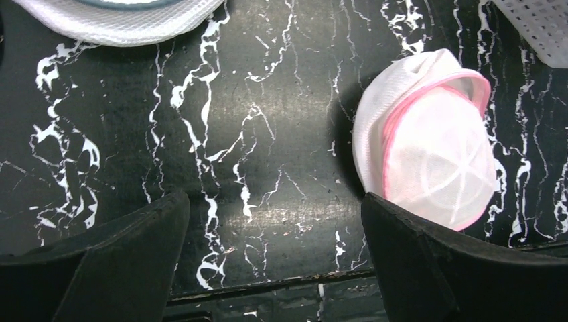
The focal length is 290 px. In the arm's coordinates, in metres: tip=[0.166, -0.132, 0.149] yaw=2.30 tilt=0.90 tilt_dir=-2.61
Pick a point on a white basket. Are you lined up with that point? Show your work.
White basket: at (537, 17)
Going straight down, the gripper lands at: (242, 181)
Gap right in the image: about 0.312 m
Gap up in the image: about 0.177 m
Image right, in the arm's axes = (cos(yaw), sin(yaw)) = (cos(2.30), sin(2.30)) = (-0.666, 0.746)
Image up, in the arm's axes = (-sin(yaw), cos(yaw)) = (-0.746, -0.666)
Move = gap right * image right + gap up * image up = 0.312 * (-0.666, 0.746) + 0.177 * (-0.746, -0.666) = (-0.340, 0.115) m
Goal = tip + move = (0.166, -0.132) + (-0.340, 0.115) = (-0.174, -0.017) m
Distance to move = sqrt((-0.340)^2 + 0.115^2) = 0.359 m
Lined up (within 0.02 m)? 0.359 >= 0.02, so no
